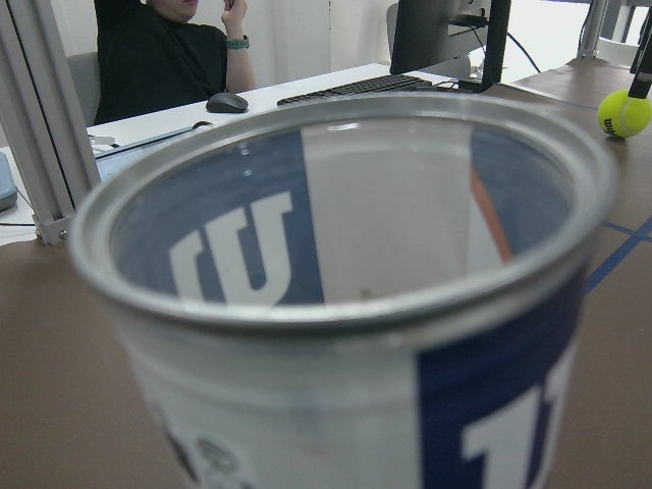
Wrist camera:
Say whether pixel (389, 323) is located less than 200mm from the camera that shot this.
yes
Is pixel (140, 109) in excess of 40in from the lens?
yes
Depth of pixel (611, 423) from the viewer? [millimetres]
279
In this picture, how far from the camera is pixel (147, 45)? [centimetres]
133.6
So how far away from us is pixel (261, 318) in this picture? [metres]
0.074
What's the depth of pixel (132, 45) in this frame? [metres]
1.332
